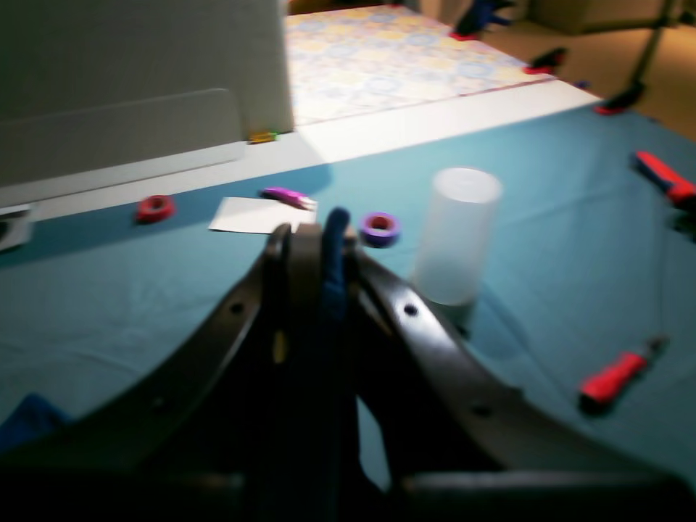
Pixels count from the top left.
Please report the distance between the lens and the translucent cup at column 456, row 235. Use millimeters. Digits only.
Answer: 397
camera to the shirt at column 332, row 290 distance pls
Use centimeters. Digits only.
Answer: 9.5
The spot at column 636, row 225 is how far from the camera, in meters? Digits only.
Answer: 0.553
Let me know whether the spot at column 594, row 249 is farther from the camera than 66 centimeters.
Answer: No
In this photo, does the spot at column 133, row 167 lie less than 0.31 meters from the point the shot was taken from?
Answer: No
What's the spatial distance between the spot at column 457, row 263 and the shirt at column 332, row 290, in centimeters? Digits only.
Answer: 34.1
